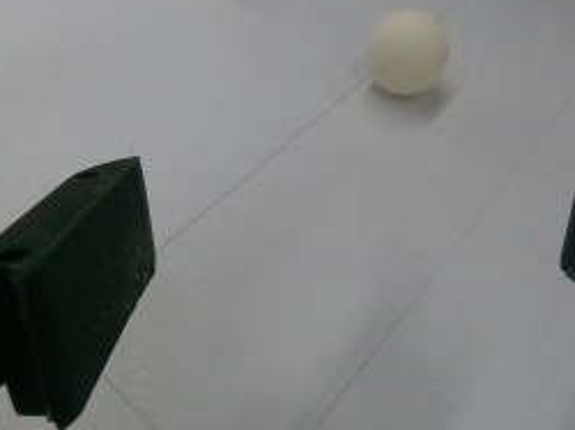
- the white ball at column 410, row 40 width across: 3.7 centimeters
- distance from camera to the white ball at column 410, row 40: 22.8 centimeters
